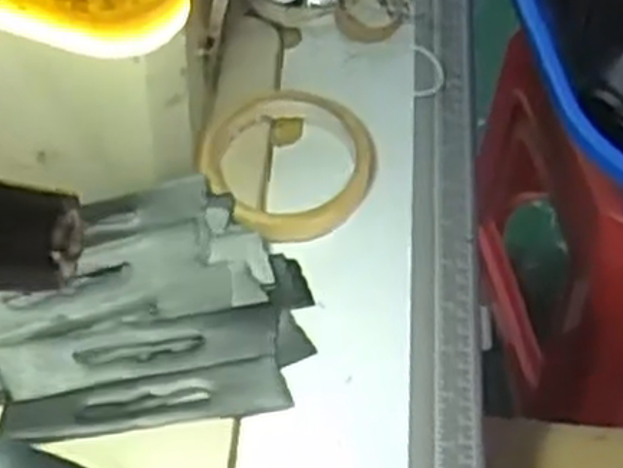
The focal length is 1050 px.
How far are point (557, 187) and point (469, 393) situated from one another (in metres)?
0.57

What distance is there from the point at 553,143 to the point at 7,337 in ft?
2.19

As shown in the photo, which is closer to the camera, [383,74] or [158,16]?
[158,16]

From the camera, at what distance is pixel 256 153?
59.0cm

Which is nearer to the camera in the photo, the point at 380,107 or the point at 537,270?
the point at 380,107

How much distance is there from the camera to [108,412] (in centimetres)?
49.2

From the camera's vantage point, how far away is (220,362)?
19.87 inches

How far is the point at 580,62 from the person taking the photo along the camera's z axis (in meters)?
0.76

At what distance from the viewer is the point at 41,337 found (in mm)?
490

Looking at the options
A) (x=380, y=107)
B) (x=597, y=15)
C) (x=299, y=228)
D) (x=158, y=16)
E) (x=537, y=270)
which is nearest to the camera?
(x=158, y=16)

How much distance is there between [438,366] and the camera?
510mm

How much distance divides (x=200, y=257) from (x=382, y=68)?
0.565ft

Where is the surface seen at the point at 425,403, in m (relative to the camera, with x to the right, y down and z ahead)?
(0.054, 0.080, 0.496)

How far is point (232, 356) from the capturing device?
50.7cm

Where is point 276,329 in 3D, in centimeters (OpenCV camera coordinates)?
(-1.7, 4.6, 51.4)

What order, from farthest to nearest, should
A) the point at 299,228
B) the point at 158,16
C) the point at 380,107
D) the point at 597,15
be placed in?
the point at 597,15 > the point at 380,107 > the point at 299,228 > the point at 158,16

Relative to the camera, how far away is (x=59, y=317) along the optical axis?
49.6cm

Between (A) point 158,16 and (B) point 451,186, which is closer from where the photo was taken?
(A) point 158,16

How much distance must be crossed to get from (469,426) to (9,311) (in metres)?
0.22

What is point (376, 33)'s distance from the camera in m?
0.62

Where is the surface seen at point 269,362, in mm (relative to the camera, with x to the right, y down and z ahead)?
(-20, 62, 509)

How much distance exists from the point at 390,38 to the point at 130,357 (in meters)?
0.25

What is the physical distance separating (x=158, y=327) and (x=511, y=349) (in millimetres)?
717
